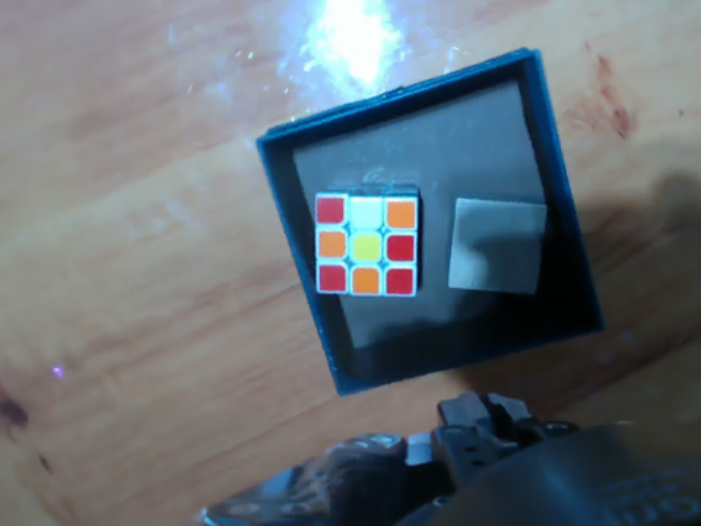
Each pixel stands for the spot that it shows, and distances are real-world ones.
Question: I'd like to know the distance between the spot at pixel (124,56) and the spot at pixel (278,181).
Answer: Approx. 13.7 cm.

Question: Which is the closer of the two, the spot at pixel (672,333) or the plain grey-beige block?
Answer: The plain grey-beige block.

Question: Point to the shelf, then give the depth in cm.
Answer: I don't see the shelf anywhere in the frame.

Question: distance from camera to the multicoloured puzzle cube?
Answer: Approx. 35.6 cm.

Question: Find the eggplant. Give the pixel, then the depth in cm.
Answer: I don't see the eggplant anywhere in the frame.

